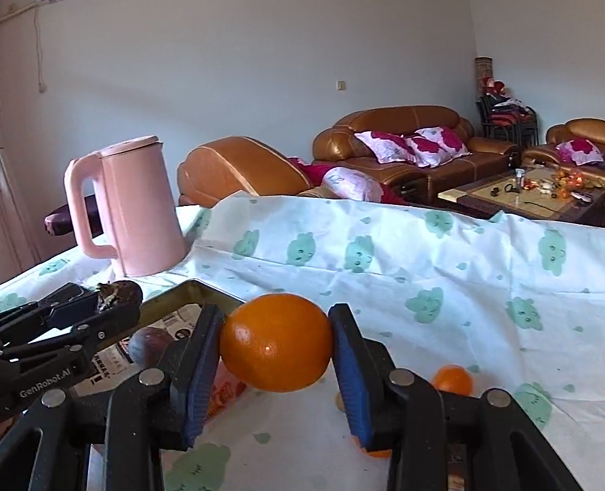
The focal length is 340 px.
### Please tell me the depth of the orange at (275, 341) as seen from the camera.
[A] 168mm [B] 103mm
[B]

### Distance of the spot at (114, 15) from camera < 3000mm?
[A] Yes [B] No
[A]

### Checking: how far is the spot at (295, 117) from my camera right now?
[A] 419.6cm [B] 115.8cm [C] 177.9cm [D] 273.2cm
[D]

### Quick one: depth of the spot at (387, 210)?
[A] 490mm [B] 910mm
[A]

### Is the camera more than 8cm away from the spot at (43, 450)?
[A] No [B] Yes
[A]

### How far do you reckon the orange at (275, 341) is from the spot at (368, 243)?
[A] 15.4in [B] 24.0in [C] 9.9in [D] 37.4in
[A]

